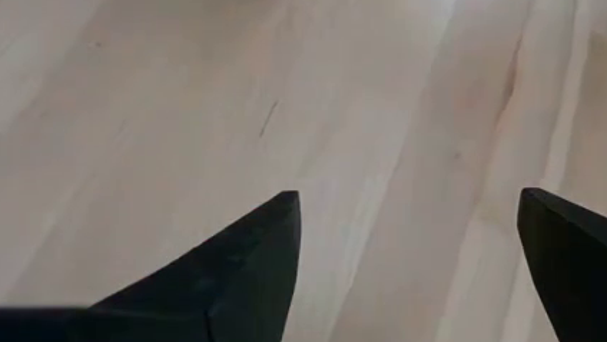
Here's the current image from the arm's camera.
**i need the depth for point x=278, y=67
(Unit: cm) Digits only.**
27.2

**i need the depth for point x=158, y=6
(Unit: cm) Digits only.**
28.0

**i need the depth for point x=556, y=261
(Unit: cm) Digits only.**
8.5

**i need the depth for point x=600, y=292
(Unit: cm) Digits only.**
7.2

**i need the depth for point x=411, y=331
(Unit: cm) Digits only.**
23.0

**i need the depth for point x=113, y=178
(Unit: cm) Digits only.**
24.7

